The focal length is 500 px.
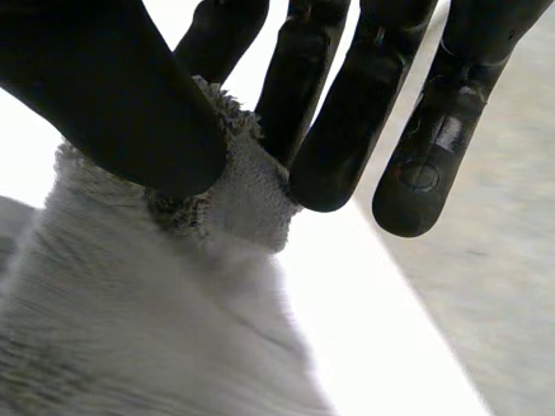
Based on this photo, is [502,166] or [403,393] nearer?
[403,393]

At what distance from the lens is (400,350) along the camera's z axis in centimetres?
55.2

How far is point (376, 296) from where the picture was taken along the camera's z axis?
61.3 centimetres

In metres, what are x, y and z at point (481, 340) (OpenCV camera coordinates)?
(0.249, 0.162, 0.618)

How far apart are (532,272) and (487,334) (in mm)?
92

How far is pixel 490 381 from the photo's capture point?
595mm

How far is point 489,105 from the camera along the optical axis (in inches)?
28.47

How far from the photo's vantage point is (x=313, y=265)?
56.8 centimetres

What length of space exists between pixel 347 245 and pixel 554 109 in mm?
318

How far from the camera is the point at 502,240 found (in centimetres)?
64.7

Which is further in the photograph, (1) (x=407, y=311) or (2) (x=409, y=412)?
(1) (x=407, y=311)

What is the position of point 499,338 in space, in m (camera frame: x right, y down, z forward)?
(0.266, 0.156, 0.607)

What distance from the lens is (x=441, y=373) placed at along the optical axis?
57.7 centimetres

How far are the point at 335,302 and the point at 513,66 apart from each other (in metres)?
0.441

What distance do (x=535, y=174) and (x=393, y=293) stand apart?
0.234 meters

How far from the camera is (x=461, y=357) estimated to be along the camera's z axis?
62.5 centimetres

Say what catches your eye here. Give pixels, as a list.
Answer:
- grey towel (102,378)
